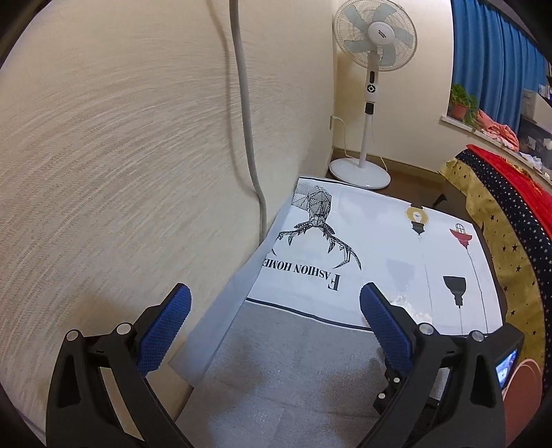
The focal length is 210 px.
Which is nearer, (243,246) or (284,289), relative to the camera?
(243,246)

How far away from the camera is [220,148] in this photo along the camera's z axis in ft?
0.57

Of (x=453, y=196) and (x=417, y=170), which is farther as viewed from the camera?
(x=417, y=170)

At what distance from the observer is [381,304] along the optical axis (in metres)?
0.08

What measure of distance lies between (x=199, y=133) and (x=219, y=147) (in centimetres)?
3.1

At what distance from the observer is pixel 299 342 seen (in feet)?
0.78

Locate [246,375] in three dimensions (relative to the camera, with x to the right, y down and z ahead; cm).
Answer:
(-3.5, 17.8, 20.2)

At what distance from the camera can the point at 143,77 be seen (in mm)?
79

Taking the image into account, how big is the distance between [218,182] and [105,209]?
0.373 feet

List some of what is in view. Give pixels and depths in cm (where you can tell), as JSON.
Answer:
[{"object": "cream wall", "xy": [121, 155], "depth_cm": 8.5}, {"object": "tissue", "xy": [408, 306]}, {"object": "white standing fan", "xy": [374, 69], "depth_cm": 80.8}, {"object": "grey cable", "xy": [245, 114]}]

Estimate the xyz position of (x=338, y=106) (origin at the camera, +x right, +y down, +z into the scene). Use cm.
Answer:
(40.2, -77.4, 119.2)

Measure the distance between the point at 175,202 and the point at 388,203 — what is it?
1.451 ft

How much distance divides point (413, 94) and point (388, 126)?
30.3 cm

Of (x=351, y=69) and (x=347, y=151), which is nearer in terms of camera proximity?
(x=351, y=69)

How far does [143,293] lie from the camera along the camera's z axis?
118 millimetres

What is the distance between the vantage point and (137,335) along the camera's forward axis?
0.06 m

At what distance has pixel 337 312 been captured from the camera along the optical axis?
26.8cm

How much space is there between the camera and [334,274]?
12.52 inches
